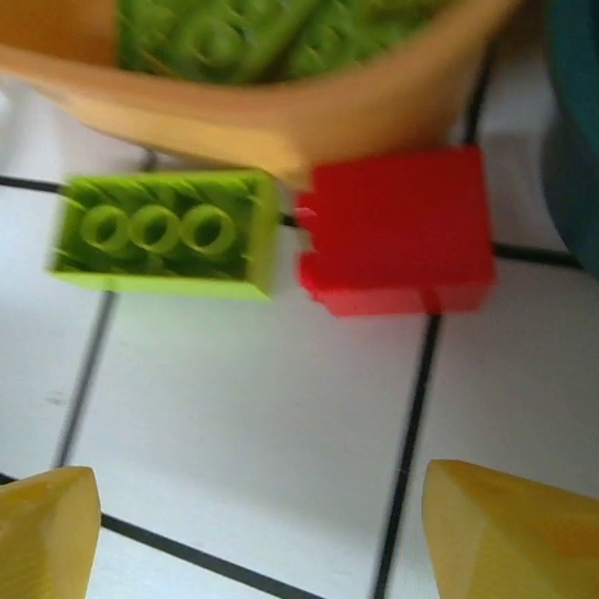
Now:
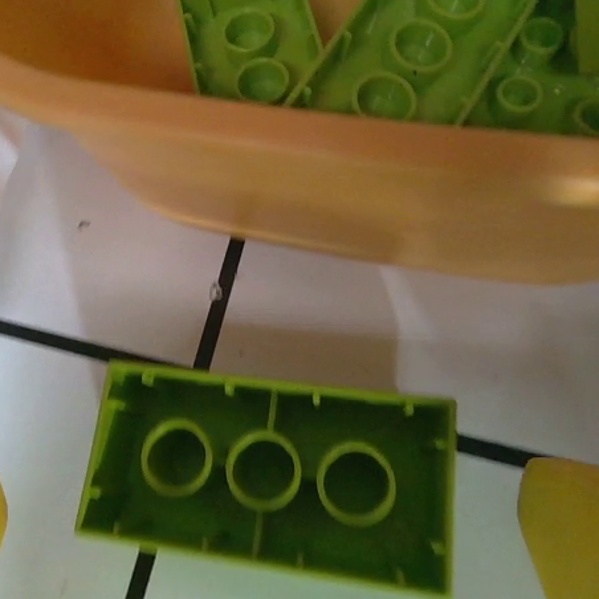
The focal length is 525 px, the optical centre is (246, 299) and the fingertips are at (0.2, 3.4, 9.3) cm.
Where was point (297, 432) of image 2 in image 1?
[180, 209]
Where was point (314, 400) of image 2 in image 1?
[182, 182]
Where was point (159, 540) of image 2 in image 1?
[94, 273]
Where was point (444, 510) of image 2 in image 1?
[251, 235]
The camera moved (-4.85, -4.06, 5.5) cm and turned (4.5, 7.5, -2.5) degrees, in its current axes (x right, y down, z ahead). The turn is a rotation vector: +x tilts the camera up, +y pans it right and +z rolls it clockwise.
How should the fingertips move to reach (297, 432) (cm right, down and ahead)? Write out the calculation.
In image 1: (180, 209)
Lens distortion: small
Corrected for the turn = (180, 209) rotated by (-4.5, -7.5, 2.5) degrees = (113, 245)
Disparity in y = 245 - 432 = -187 px
Pixels from centre = 245 - 299 = -54 px
Depth = (focal length * move down - pixels from centre * move ahead) / disparity = (525 * (-4.06) - (-54) * 5.5) / (-187) = (-2131.5 - (-297)) / (-187) = -1834.5 / (-187) = 9.8 cm
Right of the camera = (x - centre x) * depth / focal length = (297 - 246) * 9.8 / 525 = 1.0 cm
Down from the camera = (y - centre y) * depth / focal length = (432 - 299) * 9.8 / 525 = 2.5 cm
Offset = (right, down, depth) - fingertips = (1.0, 2.5, 9.8) - (0.2, 3.4, 9.3) = (0.8, -0.9, 0.5) cm
Between the fingers? maybe
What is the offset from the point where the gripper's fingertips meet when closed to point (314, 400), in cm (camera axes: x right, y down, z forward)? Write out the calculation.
In image 1: (182, 182)
Lens distortion: small
Corrected for the turn = (182, 182) rotated by (-4.5, -7.5, 2.5) degrees = (117, 218)
Disparity in x = 117 - 314 = -197 px
Pixels from centre = 117 - 246 = -129 px
Depth = (focal length * move right - pixels from centre * move ahead) / disparity = (525 * (-4.85) - (-129) * 5.5) / (-197) = (-2546.25 - (-709.5)) / (-197) = -1836.75 / (-197) = 9.3 cm
Right of the camera = (x - centre x) * depth / focal length = (314 - 246) * 9.3 / 525 = 1.2 cm
Down from the camera = (y - centre y) * depth / focal length = (400 - 299) * 9.3 / 525 = 1.8 cm
Offset = (right, down, depth) - fingertips = (1.2, 1.8, 9.3) - (0.2, 3.4, 9.3) = (1.0, -1.6, 0.0) cm
Between the fingers? maybe
